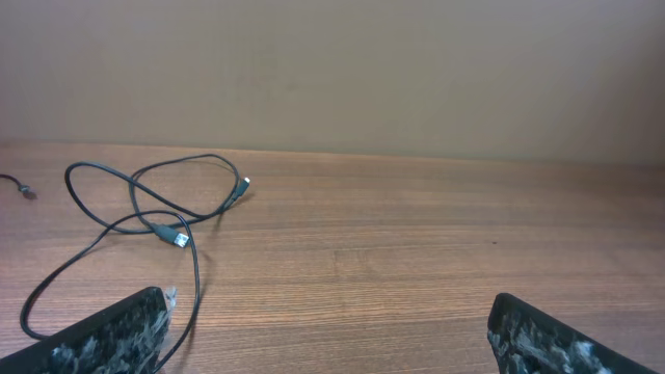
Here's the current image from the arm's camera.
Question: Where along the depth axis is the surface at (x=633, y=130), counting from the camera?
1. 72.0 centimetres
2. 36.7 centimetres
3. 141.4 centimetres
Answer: 1

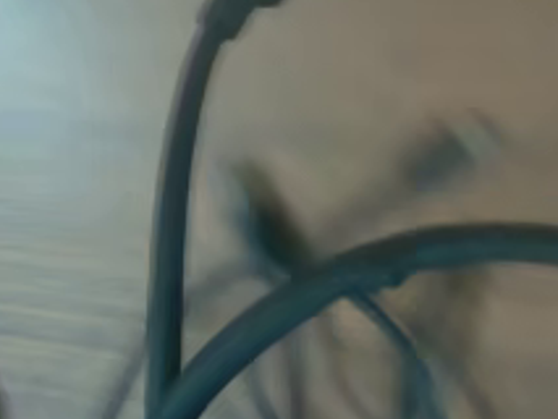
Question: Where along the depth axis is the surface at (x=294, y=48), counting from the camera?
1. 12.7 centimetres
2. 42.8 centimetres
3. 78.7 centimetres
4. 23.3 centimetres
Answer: 4

